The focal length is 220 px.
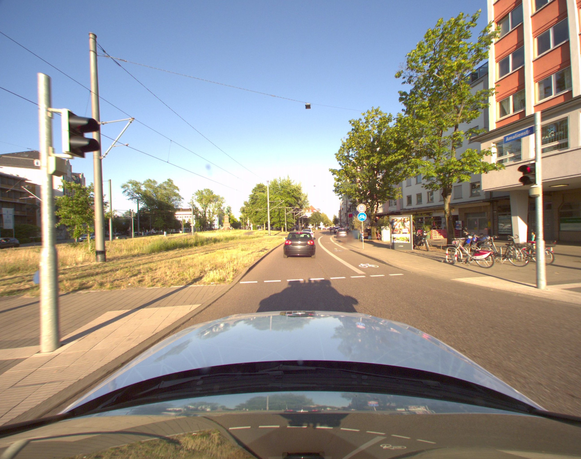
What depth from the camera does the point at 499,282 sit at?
6175mm

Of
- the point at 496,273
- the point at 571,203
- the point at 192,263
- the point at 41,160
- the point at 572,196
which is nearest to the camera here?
the point at 41,160

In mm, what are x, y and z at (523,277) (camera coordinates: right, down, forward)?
(7058, 1494, 6709)

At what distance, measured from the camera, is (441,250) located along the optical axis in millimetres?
13970

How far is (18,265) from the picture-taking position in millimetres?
9155

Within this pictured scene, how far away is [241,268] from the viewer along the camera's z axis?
8.24 meters

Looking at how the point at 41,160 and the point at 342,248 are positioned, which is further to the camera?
the point at 342,248

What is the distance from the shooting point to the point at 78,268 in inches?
370

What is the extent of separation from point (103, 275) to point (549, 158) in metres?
23.2

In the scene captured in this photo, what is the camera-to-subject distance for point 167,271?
796 cm

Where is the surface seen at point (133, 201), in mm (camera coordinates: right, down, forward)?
(-54434, -8928, 73229)

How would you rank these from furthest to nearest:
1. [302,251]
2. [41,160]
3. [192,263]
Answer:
[302,251], [192,263], [41,160]

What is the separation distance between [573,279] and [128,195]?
301 feet

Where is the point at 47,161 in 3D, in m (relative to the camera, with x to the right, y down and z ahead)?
(-3.21, -0.86, 2.82)

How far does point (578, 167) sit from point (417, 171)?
794 cm

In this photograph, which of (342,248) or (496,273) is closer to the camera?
(496,273)

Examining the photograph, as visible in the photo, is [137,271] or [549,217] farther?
[549,217]

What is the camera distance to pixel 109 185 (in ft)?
129

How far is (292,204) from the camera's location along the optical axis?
6473cm

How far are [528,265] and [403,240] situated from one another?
6.41 m

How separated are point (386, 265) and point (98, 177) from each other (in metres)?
14.5

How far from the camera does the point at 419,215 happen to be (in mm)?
31120

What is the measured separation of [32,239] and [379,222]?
7379cm
